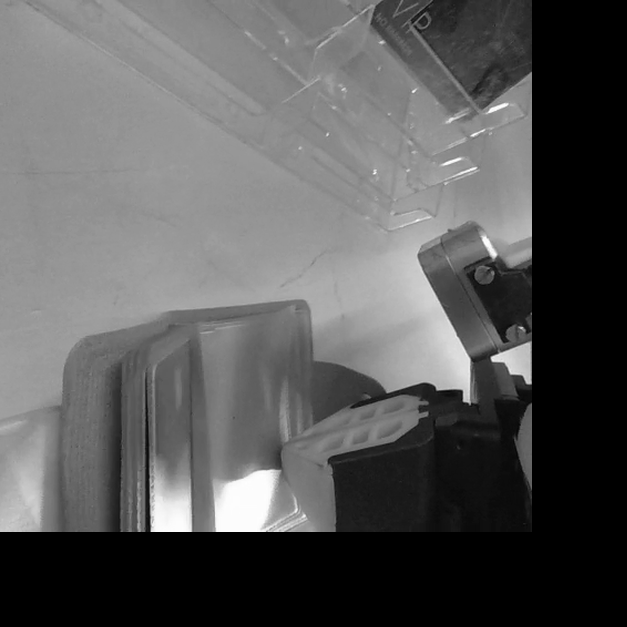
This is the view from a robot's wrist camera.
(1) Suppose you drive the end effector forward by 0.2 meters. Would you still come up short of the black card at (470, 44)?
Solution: No
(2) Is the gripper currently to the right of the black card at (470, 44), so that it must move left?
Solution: No
